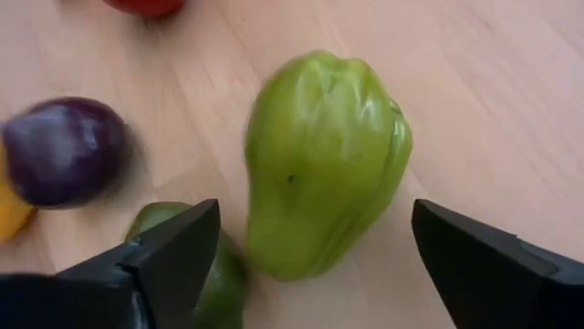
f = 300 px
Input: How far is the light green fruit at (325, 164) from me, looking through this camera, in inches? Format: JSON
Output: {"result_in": 4.6}
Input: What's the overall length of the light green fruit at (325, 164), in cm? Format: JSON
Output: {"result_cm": 9.9}
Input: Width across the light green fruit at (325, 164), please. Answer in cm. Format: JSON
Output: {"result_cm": 6.8}
